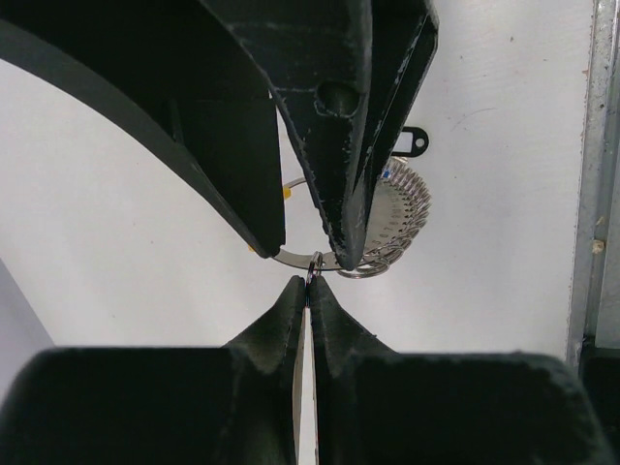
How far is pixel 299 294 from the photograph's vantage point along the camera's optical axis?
0.118 m

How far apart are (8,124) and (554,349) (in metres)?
0.587

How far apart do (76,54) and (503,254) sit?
0.979 ft

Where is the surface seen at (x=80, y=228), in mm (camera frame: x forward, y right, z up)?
(452, -275, 10)

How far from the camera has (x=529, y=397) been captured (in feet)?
0.103

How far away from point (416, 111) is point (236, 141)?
190mm

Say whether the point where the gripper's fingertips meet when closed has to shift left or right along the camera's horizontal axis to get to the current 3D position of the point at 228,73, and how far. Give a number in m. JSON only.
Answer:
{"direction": "left", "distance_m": 0.023}

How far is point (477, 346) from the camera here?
33.8cm

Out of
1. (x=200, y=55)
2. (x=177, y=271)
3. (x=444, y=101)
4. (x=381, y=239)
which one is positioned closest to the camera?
(x=200, y=55)

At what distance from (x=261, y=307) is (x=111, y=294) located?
0.222 meters

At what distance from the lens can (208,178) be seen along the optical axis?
0.105 metres

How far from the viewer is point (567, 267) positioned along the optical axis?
280 mm

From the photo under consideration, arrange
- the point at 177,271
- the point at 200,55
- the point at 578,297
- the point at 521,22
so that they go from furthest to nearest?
the point at 177,271, the point at 578,297, the point at 521,22, the point at 200,55

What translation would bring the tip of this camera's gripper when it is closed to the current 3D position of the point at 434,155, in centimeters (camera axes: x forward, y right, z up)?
(12.6, 9.0, 7.7)

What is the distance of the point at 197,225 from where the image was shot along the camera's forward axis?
1.267 feet

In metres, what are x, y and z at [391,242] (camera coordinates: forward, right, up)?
(0.174, 0.037, -0.003)

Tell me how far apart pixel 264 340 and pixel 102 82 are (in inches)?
2.46

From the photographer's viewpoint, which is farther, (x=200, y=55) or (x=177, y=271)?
(x=177, y=271)

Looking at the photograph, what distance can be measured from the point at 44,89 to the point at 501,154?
1.380ft

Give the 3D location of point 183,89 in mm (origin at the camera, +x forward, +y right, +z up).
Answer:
(91, -31, 35)

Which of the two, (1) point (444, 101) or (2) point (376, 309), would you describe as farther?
(2) point (376, 309)

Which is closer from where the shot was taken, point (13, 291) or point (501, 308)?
point (501, 308)

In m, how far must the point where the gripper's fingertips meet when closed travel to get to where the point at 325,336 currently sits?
0.064

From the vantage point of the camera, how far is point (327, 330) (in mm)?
89

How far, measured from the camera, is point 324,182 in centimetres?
9.2

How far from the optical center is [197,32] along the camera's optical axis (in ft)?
0.304

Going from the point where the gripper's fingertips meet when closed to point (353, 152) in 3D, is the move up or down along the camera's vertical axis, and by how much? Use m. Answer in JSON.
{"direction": "up", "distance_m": 0.036}
